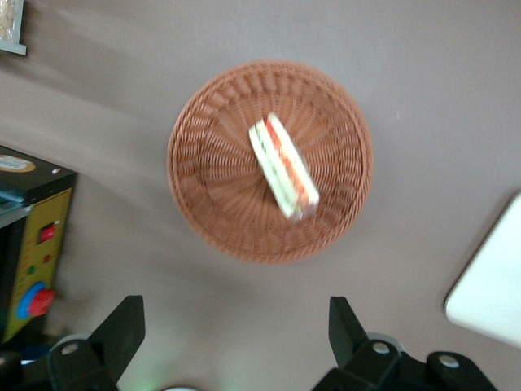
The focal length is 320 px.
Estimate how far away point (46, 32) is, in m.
0.442
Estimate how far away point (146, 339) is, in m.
0.593
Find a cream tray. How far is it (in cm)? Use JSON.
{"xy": [492, 285], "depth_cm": 56.2}
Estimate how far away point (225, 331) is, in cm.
59.1
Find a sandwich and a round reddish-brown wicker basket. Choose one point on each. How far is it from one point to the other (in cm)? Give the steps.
Sandwich: at (282, 167), depth ≈ 40.8 cm
Round reddish-brown wicker basket: at (212, 179), depth ≈ 49.5 cm
Offset in the image plane ≈ 10.6 cm
Depth offset = 49.5 - 40.8 = 8.7 cm
Total distance = √(offset in the image plane² + depth offset²) = √(10.6² + 8.7²) = 13.7 cm
